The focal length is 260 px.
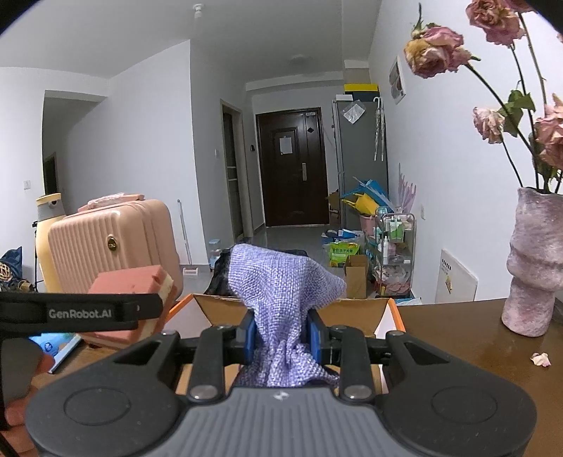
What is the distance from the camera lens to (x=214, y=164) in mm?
2929

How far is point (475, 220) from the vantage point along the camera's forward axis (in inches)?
32.51

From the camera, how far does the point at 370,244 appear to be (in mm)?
2241

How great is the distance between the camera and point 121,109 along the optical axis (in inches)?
94.09

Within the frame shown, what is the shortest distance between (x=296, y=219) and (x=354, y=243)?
233.9cm

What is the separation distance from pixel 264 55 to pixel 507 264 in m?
3.700

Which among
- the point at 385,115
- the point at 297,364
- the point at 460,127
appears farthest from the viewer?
the point at 385,115

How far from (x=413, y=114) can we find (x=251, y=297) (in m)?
1.858

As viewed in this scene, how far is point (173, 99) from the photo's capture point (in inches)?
89.31

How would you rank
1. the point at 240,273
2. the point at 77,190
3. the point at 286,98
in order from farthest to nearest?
the point at 286,98, the point at 77,190, the point at 240,273

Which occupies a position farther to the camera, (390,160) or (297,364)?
(390,160)

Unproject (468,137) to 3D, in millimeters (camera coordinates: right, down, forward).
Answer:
(754, -473, 786)

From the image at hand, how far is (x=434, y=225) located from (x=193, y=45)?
296.4 centimetres

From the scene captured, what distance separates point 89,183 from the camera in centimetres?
278.8

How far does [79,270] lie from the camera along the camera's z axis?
16.29 inches

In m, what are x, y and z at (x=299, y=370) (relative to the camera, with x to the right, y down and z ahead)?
(0.007, 0.049, 0.102)

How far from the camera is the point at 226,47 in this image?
2419 mm

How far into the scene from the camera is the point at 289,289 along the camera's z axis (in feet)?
0.412

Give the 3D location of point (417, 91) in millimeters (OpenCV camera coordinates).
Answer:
(844, -1018, 1241)

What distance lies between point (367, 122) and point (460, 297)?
2.176 m

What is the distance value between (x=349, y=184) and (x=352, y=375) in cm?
282.4

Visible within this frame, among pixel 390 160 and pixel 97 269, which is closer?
pixel 97 269
